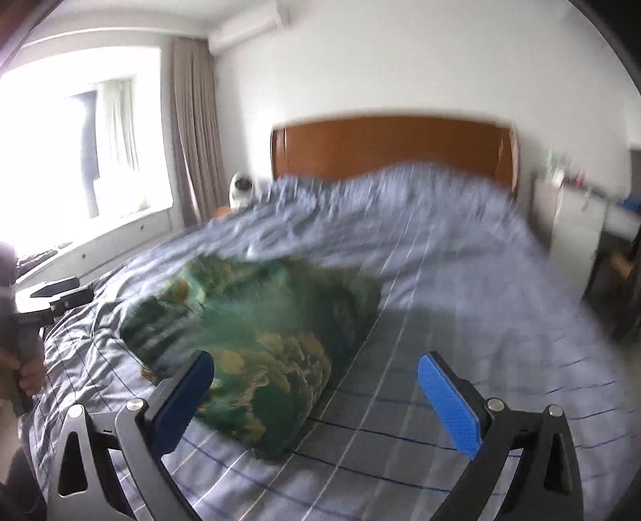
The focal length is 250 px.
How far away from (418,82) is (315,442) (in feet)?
6.461

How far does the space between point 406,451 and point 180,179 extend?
252.2cm

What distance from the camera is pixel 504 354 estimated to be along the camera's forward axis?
261 mm

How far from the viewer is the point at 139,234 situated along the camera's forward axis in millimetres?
1758

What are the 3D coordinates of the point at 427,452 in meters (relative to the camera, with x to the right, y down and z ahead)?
(0.101, 0.174, 0.164)

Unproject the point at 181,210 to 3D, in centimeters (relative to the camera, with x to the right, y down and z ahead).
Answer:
(-134.4, -51.2, 213.7)

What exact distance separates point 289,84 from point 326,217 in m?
1.479

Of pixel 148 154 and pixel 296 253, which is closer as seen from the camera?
pixel 296 253

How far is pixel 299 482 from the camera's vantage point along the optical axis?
0.150m

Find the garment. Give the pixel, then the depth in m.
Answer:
(263, 342), 0.227 m

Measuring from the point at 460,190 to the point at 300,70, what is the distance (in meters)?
1.580

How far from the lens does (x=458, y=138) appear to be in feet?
4.312

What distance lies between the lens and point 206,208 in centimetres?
223.9

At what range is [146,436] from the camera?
0.044 metres

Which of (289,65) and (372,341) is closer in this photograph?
(372,341)

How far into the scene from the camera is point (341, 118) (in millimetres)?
1602

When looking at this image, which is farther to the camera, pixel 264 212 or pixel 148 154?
pixel 148 154

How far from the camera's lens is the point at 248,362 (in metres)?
0.202

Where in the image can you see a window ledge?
[98,241]
